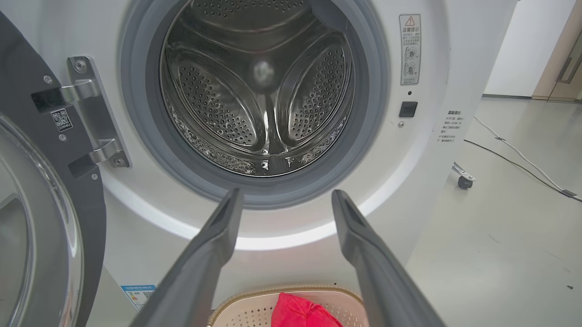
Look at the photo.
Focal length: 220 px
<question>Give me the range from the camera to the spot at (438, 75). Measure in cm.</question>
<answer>The depth is 26.5 centimeters.</answer>
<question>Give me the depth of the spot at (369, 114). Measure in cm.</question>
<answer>That's 29.2 centimeters.</answer>
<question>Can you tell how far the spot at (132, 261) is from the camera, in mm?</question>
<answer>Roughly 384 millimeters from the viewpoint.</answer>
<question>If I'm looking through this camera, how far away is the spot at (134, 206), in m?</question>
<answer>About 0.315 meters.</answer>
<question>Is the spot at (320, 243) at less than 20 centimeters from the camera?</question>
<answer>no</answer>
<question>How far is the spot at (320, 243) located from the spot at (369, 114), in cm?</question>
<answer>That's roughly 24.3 centimeters.</answer>
